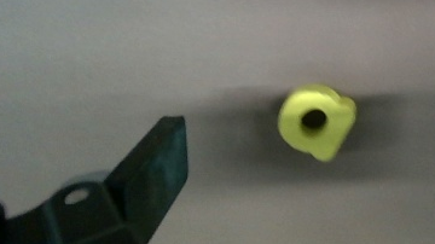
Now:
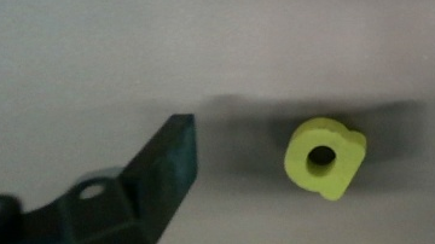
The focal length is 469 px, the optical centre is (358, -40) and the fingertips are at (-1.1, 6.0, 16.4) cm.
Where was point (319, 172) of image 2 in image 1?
[311, 134]
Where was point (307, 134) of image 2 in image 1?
[300, 98]
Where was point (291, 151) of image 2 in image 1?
[285, 114]
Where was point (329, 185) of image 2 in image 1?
[321, 146]
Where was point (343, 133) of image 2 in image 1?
[334, 97]
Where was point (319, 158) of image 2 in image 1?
[312, 122]
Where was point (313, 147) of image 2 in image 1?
[306, 111]
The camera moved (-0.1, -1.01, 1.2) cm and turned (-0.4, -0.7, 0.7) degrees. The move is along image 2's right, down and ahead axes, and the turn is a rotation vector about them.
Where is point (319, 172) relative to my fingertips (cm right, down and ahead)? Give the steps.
Match in image 1: (311, 134)
Lens distortion: small
Without the rotation = (311, 134) rotated by (0.4, 0.7, -0.7) degrees = (319, 131)
Shift in y = 131 - 172 = -41 px
Pixels from centre = 131 - (-40) = 171 px
Depth = (focal length * move down - pixels from centre * move ahead) / shift = (469 * (-1.01) - 171 * 1.2) / (-41) = (-473.69 - 205.2) / (-41) = -678.89 / (-41) = 16.6 cm
Right of the camera = (x - centre x) * depth / focal length = (319 - 358) * 16.6 / 469 = -1.4 cm
Down from the camera = (y - centre y) * depth / focal length = (172 - (-40)) * 16.6 / 469 = 7.5 cm
Offset = (right, down, depth) - fingertips = (-1.4, 7.5, 16.6) - (-1.1, 6.0, 16.4) = (-0.3, 1.5, 0.2) cm
If I closed now, would that point be between the fingertips? maybe
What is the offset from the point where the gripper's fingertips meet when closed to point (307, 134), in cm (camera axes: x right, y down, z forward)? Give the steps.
Match in image 1: (300, 98)
Lens distortion: small
Without the rotation = (300, 98) rotated by (0.4, 0.7, -0.7) degrees = (308, 95)
Shift in y = 95 - 134 = -39 px
Pixels from centre = 95 - (-40) = 135 px
Depth = (focal length * move down - pixels from centre * move ahead) / shift = (469 * (-1.01) - 135 * 1.2) / (-39) = (-473.69 - 162) / (-39) = -635.69 / (-39) = 16.3 cm
Right of the camera = (x - centre x) * depth / focal length = (307 - 358) * 16.3 / 469 = -1.8 cm
Down from the camera = (y - centre y) * depth / focal length = (134 - (-40)) * 16.3 / 469 = 6.0 cm
Offset = (right, down, depth) - fingertips = (-1.8, 6.0, 16.3) - (-1.1, 6.0, 16.4) = (-0.7, 0.0, -0.1) cm
If I closed now, would that point be between the fingertips? yes
